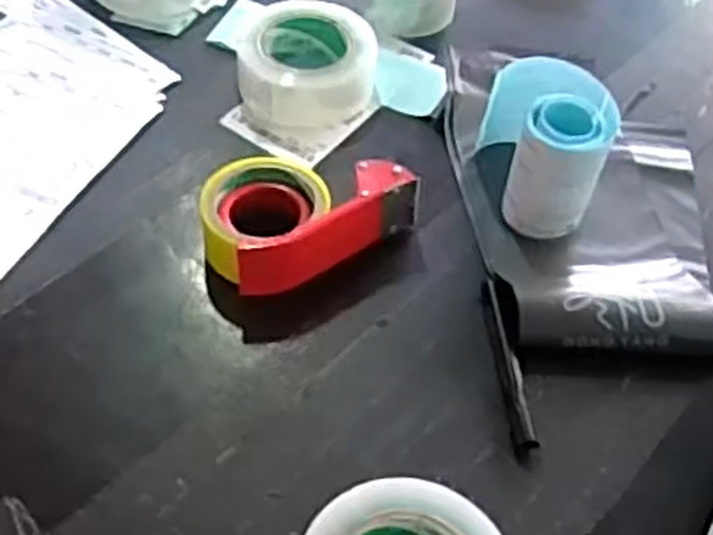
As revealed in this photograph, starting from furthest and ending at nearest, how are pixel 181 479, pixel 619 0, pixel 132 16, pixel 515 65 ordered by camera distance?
pixel 619 0, pixel 132 16, pixel 515 65, pixel 181 479

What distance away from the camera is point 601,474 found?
0.62m

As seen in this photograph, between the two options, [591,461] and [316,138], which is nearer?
[591,461]

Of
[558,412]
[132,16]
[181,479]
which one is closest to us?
[181,479]

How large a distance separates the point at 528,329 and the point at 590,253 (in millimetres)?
129

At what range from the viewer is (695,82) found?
2.930 ft

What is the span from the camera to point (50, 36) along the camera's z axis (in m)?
0.87

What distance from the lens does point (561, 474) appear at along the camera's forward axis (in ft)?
2.05

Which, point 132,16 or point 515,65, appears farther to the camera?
point 132,16

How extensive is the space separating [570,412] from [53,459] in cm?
36.1

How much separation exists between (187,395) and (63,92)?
35.0 centimetres

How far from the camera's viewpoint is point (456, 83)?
0.83 meters

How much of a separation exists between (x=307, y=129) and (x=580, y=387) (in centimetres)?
32.6

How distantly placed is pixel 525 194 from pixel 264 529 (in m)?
0.32

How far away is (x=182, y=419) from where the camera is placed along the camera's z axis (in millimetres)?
616

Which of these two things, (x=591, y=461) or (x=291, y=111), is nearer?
(x=591, y=461)

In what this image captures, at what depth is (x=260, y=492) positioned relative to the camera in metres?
0.58

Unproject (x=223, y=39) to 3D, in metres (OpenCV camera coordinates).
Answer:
(-0.133, -0.227, 0.892)

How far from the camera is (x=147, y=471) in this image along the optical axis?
597mm

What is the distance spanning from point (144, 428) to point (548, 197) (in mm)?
349

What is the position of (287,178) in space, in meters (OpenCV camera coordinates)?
(-0.054, -0.070, 0.710)

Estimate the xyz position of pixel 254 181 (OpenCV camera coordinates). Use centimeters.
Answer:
(-8.0, -6.8, 70.4)

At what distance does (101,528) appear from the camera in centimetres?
57.5
